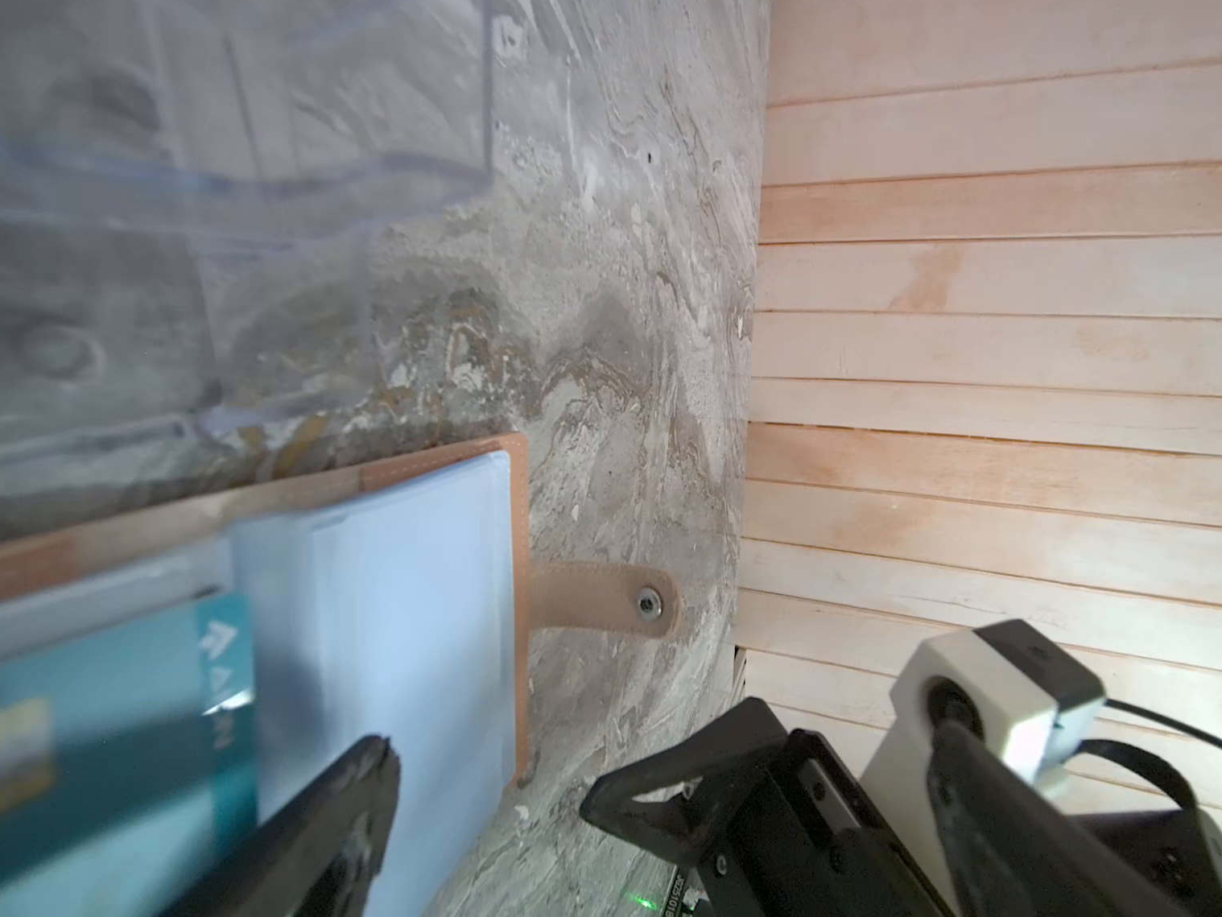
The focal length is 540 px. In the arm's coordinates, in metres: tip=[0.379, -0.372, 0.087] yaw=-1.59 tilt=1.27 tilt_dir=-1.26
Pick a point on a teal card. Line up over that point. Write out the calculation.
Teal card: pixel (94, 703)
Spot straight below the gripper: (384, 686)
Offset right in the image ≈ -0.045 m
Offset up in the image ≈ 0.024 m, after correcting for the viewing angle (in raw pixels, the point is below the landing spot)
Image right, in the arm's axes = (cos(yaw), sin(yaw)) = (cos(-1.59), sin(-1.59)) = (-0.019, -1.000)
Image up, in the arm's axes = (-sin(yaw), cos(yaw)) = (1.000, -0.019)
Move = offset right · image right + offset up · image up = -0.045 · (-0.019, -1.000) + 0.024 · (1.000, -0.019) = (0.025, 0.045) m
New position = tip + move = (0.379, -0.372) + (0.025, 0.045) = (0.404, -0.327) m
Distance to move = √(0.025² + 0.045²) = 0.051 m
Lined up before moving (within 0.02 m)? 0.051 ≥ 0.02, so no
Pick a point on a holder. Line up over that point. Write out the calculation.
Holder: pixel (421, 585)
Spot straight below the gripper: (384, 686)
Offset right in the image ≈ 0.011 m
Offset up in the image ≈ 0.017 m
Image right, in the arm's axes = (cos(yaw), sin(yaw)) = (cos(-1.59), sin(-1.59)) = (-0.019, -1.000)
Image up, in the arm's axes = (-sin(yaw), cos(yaw)) = (1.000, -0.019)
Move = offset right · image right + offset up · image up = 0.011 · (-0.019, -1.000) + 0.017 · (1.000, -0.019) = (0.017, -0.011) m
New position = tip + move = (0.379, -0.372) + (0.017, -0.011) = (0.396, -0.383) m
Distance to move = √(0.017² + (-0.011)²) = 0.02025 m
Lined up before moving (within 0.02 m)? 0.02025 ≥ 0.02, so no
